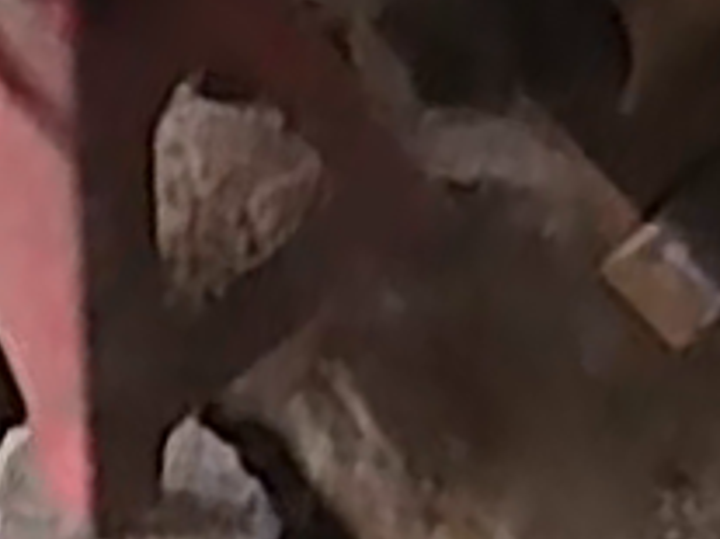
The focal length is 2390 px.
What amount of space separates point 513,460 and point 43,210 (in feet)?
0.594

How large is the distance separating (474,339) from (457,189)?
5.5cm

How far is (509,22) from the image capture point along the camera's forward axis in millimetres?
487

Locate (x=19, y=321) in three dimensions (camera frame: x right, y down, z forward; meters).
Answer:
(-0.110, 0.017, 0.773)

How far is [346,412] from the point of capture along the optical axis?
32.55 inches

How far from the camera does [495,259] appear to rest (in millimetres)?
827

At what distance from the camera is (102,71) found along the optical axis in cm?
71.7

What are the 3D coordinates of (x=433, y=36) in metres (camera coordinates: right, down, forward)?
(0.014, -0.046, 0.478)

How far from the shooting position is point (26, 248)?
758mm

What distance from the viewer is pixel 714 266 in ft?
1.691

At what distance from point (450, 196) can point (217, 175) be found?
0.101 meters

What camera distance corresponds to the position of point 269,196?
88.5 centimetres

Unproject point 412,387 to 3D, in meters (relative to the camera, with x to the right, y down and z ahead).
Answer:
(0.018, 0.041, 0.820)

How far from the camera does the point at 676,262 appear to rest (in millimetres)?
511

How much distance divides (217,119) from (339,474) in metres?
0.157

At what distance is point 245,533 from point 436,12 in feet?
1.174

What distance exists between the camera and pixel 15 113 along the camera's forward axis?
0.735 meters

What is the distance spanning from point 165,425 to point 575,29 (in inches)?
13.19
